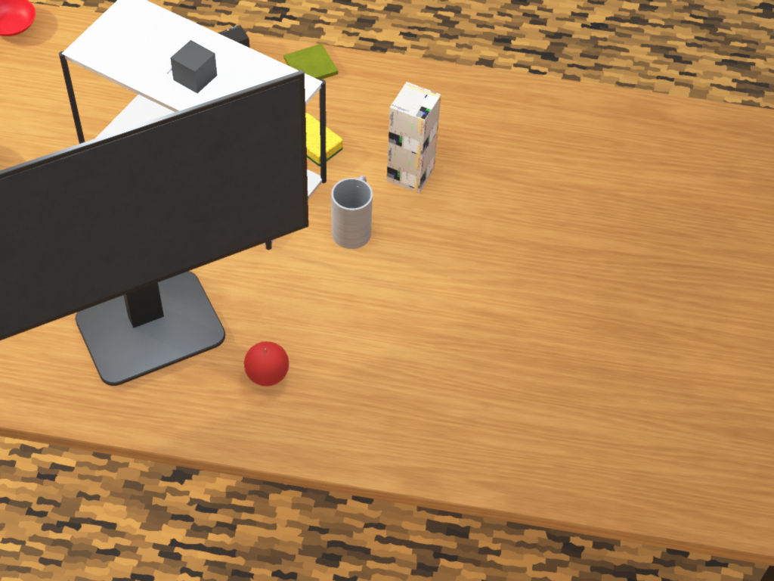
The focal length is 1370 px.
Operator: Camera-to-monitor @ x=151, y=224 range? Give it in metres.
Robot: 2.11 metres
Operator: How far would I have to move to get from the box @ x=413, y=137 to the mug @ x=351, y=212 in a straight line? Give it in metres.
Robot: 0.18 metres
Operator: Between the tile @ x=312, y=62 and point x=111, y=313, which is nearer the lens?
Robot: Point x=111, y=313
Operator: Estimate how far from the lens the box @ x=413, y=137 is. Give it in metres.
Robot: 2.40 metres
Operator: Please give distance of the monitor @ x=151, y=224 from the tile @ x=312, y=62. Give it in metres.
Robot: 0.70 metres
